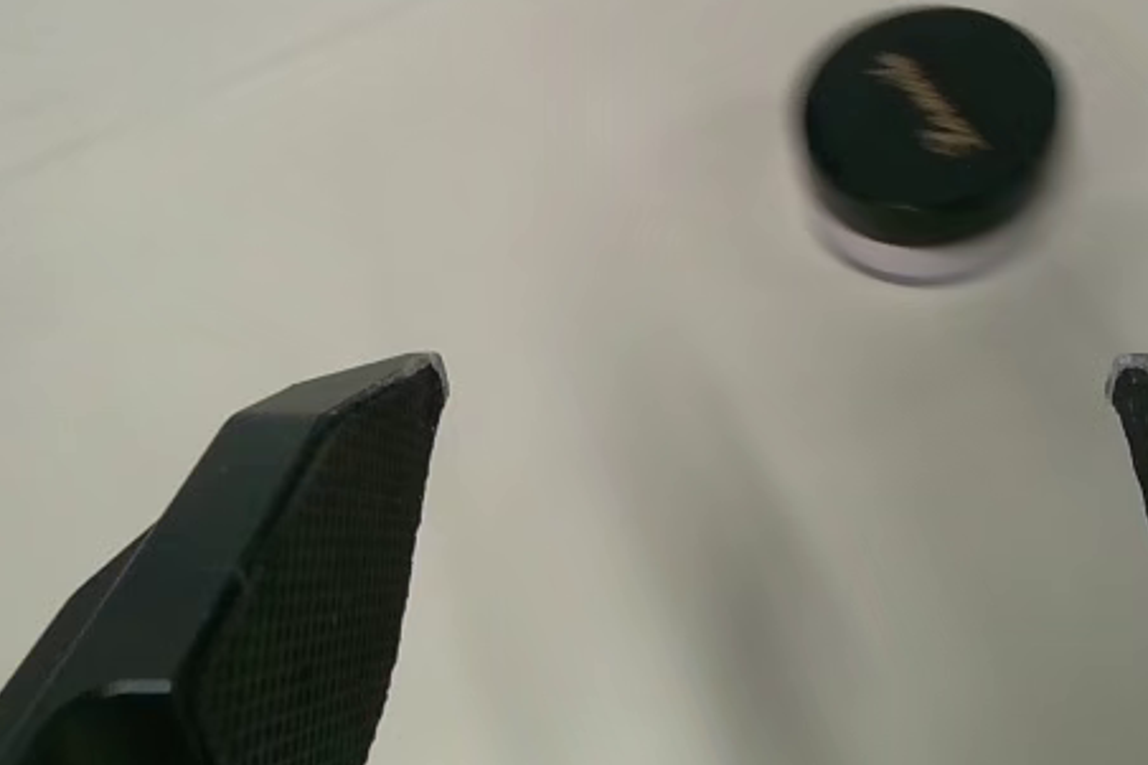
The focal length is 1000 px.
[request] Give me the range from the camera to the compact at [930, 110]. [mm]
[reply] approx. 190 millimetres
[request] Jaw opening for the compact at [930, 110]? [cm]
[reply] approx. 4.5 centimetres
